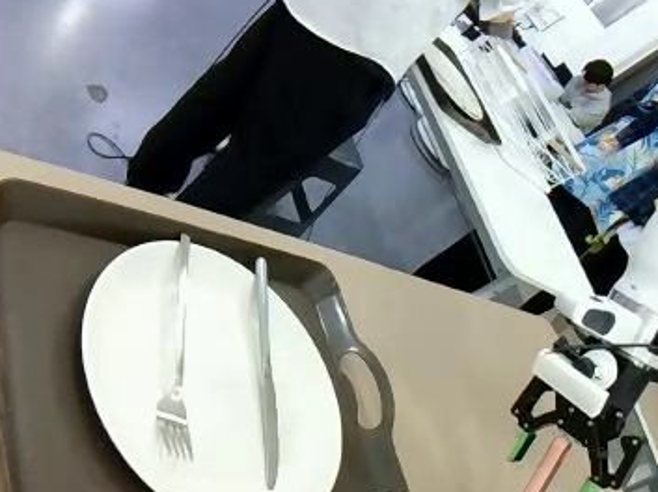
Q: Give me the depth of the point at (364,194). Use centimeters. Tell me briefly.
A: The camera is separated from the point at (364,194) by 276.1 cm.
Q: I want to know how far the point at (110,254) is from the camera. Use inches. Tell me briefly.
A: From where the picture was taken, the point at (110,254) is about 21.2 in away.
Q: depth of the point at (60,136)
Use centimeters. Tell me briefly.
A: Relative to the camera, the point at (60,136) sits at a depth of 159.4 cm.
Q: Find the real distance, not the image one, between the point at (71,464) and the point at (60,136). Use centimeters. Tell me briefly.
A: The point at (71,464) and the point at (60,136) are 135.6 cm apart.
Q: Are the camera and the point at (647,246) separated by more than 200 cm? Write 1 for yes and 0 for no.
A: 0
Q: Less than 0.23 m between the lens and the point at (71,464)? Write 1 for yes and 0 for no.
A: 0
